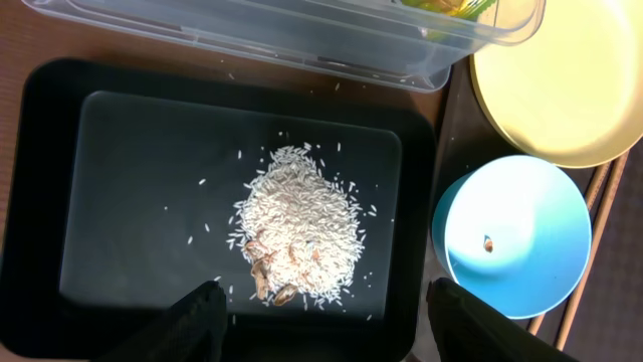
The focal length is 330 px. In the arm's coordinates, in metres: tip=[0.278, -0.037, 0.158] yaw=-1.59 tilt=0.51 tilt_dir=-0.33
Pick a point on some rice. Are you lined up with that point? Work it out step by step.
Rice: pixel (300, 227)
Where the gripper would land: (287, 230)
Error right in the picture ~ 0.010 m
Error up in the picture ~ 0.002 m
Picture right, in the arm's axes = (cos(yaw), sin(yaw)) = (cos(-1.59), sin(-1.59)) = (-0.019, -1.000)
Picture up, in the arm's axes = (-sin(yaw), cos(yaw)) = (1.000, -0.019)
Move = error right * picture right + error up * picture up = 0.010 * (-0.019, -1.000) + 0.002 * (1.000, -0.019) = (0.002, -0.010) m
New position = tip + move = (0.278, -0.037) + (0.002, -0.010) = (0.280, -0.047) m
Distance to move = sqrt(0.002**2 + (-0.010)**2) = 0.010 m
Lined up (within 0.02 m)? 0.010 < 0.02, so yes
